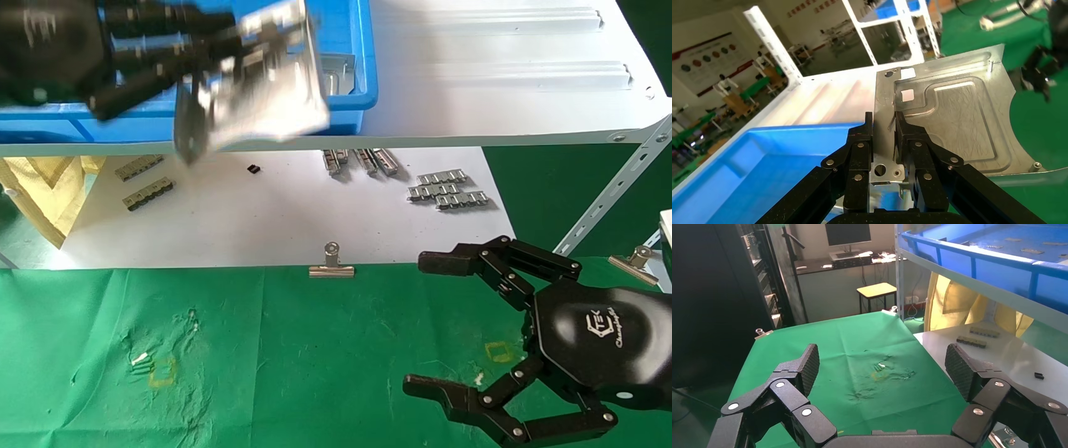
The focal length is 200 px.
Input: Identify whichever of the spot at (688, 203) and the spot at (676, 89) lies farther from the camera.
Output: The spot at (676, 89)
Input: Identify whichever of the spot at (685, 114) and the spot at (765, 193) lies farther from the camera.
Output: The spot at (685, 114)
Input: Identify whichever of the spot at (937, 204) and the spot at (687, 35) lies farther from the camera.
Output: The spot at (687, 35)
Input: Estimate the camera's range to the spot at (815, 188).
Output: 8.7 centimeters
Input: Please determine how far apart the spot at (815, 188) and the spot at (937, 204) are.
Output: 5.0 centimeters
Input: Any idea how far the spot at (765, 193) is from the spot at (685, 114)?
Output: 496.1 centimeters
